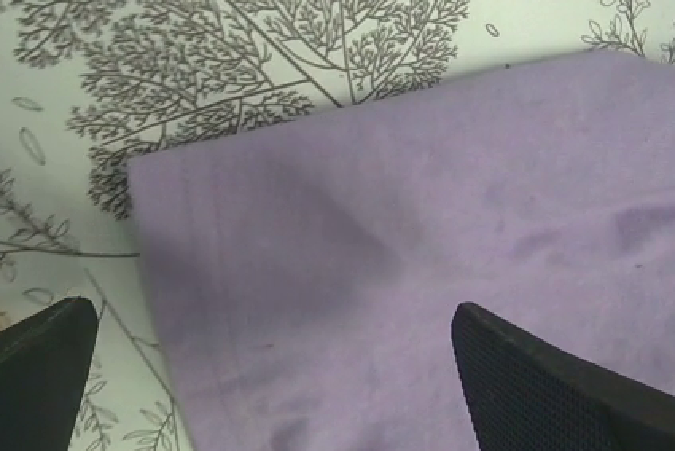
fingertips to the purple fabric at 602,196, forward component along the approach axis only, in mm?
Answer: 46
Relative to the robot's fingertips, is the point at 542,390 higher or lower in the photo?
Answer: lower
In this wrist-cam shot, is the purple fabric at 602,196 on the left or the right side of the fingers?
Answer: right
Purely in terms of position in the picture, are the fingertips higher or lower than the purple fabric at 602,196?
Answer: lower
